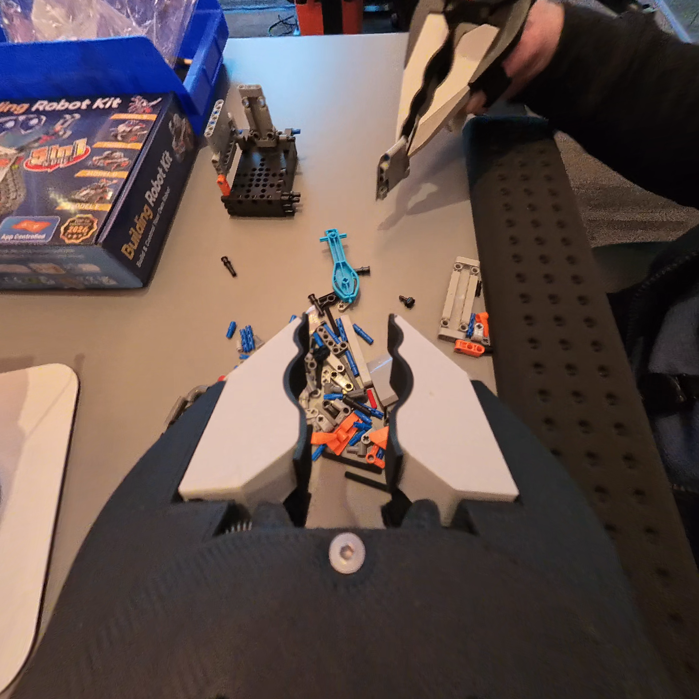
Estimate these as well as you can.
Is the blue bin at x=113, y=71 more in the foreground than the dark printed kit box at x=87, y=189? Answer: No.
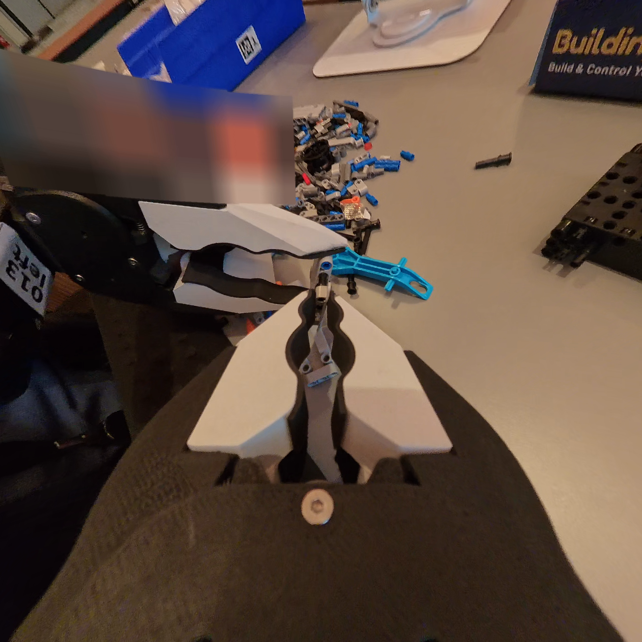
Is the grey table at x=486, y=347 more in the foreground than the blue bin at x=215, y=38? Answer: Yes.
